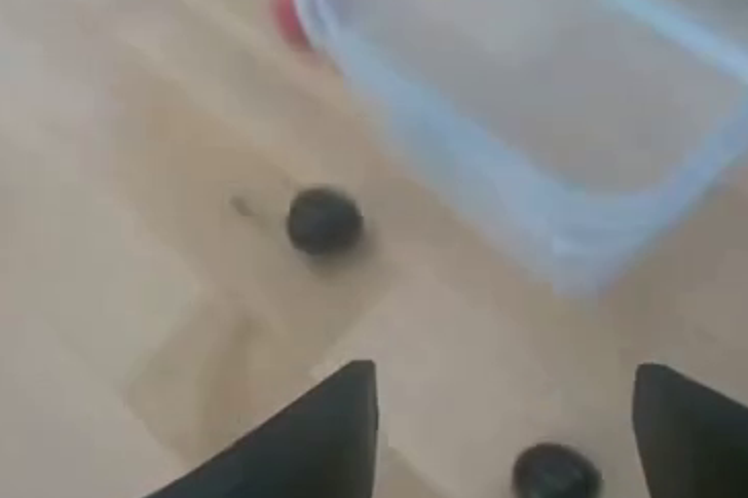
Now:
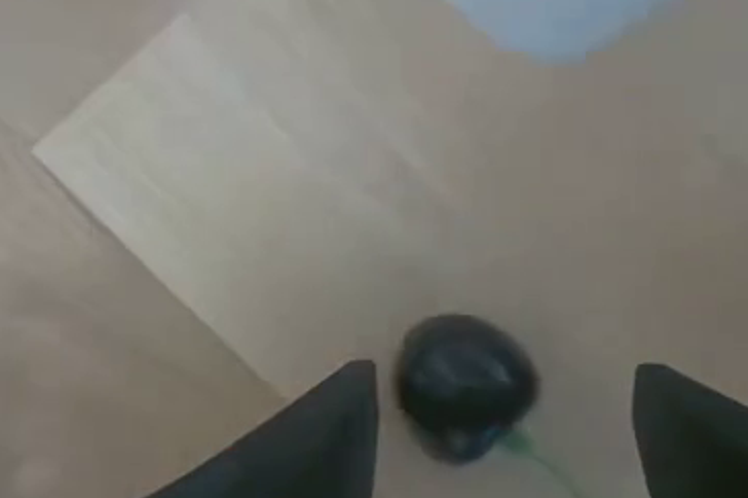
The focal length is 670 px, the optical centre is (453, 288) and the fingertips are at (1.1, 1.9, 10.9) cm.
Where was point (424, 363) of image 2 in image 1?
[529, 470]
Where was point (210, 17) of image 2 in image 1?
[403, 293]
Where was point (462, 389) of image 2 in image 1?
[553, 480]
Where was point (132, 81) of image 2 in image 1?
[362, 330]
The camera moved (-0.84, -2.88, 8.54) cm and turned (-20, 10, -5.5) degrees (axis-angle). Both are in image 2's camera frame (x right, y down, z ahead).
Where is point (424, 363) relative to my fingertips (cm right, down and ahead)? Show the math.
In image 1: (529, 470)
Lens distortion: small
With the camera's turn undone = (529, 470) rotated by (20, -10, 5.5) degrees = (404, 232)
Disparity in y = 232 - 363 = -131 px
Pixels from centre = 232 - 288 = -56 px
Depth = (focal length * move down - pixels from centre * move ahead) / disparity = (670 * (-2.88) - (-56) * 8.54) / (-131) = (-1929.6 - (-478.24)) / (-131) = -1451.36 / (-131) = 11.1 cm
Right of the camera = (x - centre x) * depth / focal length = (424 - 453) * 11.1 / 670 = -0.5 cm
Down from the camera = (y - centre y) * depth / focal length = (363 - 288) * 11.1 / 670 = 1.2 cm
From the fingertips = (right, down, depth) - fingertips = (-0.5, 1.2, 11.1) - (1.1, 1.9, 10.9) = (-1.6, -0.7, 0.2) cm
Between the fingers? yes
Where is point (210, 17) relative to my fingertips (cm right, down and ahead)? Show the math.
In image 1: (403, 293)
Lens distortion: small
With the camera's turn undone = (403, 293) rotated by (20, -10, 5.5) degrees = (286, 34)
Disparity in x = 286 - 210 = 76 px
Pixels from centre = 286 - 453 = -167 px
Depth = (focal length * move right - pixels from centre * move ahead) / disparity = (670 * (-0.84) - (-167) * 8.54) / 76 = (-562.8 - (-1426.18)) / 76 = 863.38 / 76 = 11.4 cm
Right of the camera = (x - centre x) * depth / focal length = (210 - 453) * 11.4 / 670 = -4.1 cm
Down from the camera = (y - centre y) * depth / focal length = (17 - 288) * 11.4 / 670 = -4.6 cm
From the fingertips = (right, down, depth) - fingertips = (-4.1, -4.6, 11.4) - (1.1, 1.9, 10.9) = (-5.2, -6.5, 0.5) cm
Between the fingers? no
